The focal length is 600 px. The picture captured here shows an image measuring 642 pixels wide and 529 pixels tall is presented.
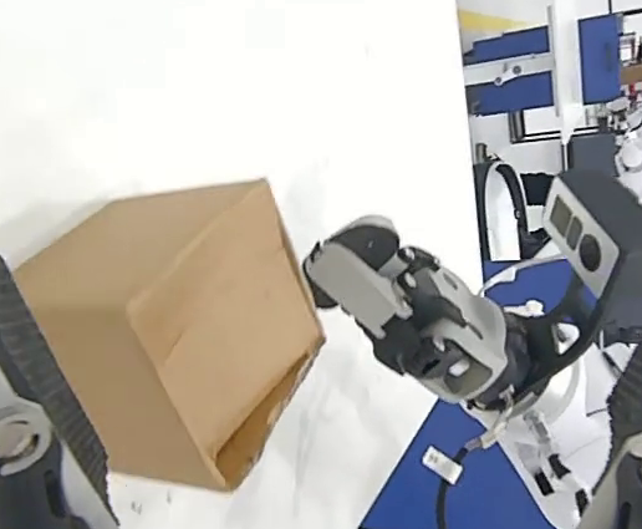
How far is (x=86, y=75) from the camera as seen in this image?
25.5cm

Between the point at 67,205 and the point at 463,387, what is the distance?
8.33 inches

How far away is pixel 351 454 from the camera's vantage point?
46.1cm

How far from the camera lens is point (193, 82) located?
0.314 metres

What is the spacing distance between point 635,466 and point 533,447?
31.7 cm

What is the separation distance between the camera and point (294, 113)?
40.1 cm

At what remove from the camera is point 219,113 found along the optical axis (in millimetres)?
331

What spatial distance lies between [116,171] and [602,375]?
31.5cm

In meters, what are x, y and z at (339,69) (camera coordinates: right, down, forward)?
(0.014, -0.150, 0.461)

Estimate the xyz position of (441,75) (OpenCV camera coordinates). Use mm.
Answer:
(137, -215, 678)

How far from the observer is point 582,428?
0.359 m

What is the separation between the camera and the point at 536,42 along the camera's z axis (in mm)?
2843

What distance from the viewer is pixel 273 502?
365 mm

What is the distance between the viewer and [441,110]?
0.676 meters

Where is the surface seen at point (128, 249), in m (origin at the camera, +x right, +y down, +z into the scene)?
(-0.064, -0.005, 0.200)
